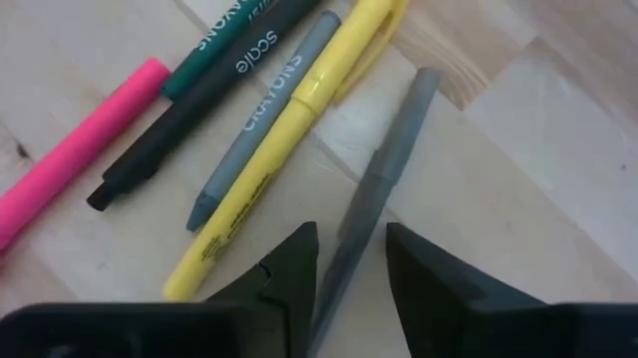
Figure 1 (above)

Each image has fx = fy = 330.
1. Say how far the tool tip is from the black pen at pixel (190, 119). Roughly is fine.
0.06 m
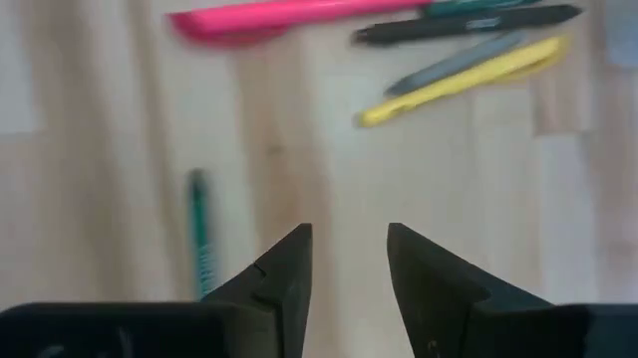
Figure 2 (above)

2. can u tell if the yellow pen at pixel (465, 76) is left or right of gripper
right
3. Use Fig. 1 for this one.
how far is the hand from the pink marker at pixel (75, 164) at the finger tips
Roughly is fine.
0.09 m
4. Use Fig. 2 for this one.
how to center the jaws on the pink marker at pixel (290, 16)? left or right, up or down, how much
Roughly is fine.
0.03 m to the left, 0.08 m up
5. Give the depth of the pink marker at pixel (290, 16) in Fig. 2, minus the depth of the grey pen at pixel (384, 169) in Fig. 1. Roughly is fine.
0.06 m
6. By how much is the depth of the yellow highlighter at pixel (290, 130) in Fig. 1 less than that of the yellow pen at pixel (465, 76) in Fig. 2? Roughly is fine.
0.08 m
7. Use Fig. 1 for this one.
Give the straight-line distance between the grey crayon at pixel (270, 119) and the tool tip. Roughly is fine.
0.05 m
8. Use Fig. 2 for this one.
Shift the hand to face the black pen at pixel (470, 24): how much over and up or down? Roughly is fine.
0.07 m to the right, 0.07 m up
